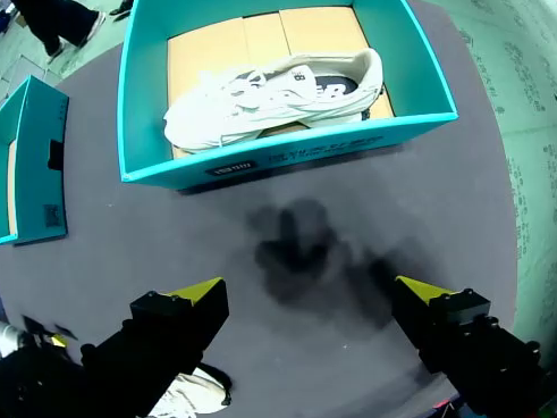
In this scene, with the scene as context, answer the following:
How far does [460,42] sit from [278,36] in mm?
422

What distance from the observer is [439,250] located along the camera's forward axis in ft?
1.111

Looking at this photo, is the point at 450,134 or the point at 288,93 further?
the point at 450,134

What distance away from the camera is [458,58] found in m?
0.331

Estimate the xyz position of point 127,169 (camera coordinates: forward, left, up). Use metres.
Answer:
(0.208, 0.155, 0.037)

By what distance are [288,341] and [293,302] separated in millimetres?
71

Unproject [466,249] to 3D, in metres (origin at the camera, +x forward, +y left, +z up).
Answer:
(0.338, -0.341, -0.081)

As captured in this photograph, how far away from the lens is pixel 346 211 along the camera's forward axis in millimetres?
340

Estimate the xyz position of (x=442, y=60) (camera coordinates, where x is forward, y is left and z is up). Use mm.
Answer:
(332, -323, 300)

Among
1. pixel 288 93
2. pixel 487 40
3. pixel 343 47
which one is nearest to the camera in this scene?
pixel 288 93

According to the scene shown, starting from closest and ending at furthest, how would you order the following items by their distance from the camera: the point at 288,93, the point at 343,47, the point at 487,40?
the point at 288,93, the point at 343,47, the point at 487,40

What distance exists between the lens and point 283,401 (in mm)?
345

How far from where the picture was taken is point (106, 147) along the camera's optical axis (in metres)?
0.345

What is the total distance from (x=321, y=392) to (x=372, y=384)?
0.099 m

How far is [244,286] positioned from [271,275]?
0.045m

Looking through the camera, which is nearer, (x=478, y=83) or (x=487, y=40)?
(x=478, y=83)

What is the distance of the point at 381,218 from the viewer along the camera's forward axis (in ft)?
1.114

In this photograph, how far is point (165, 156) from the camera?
1.025 ft

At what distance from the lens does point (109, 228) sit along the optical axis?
348 millimetres

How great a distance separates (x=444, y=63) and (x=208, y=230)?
53.9 centimetres

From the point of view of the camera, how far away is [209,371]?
13.70 inches

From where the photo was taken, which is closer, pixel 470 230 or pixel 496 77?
pixel 470 230

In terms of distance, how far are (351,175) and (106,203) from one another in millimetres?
417
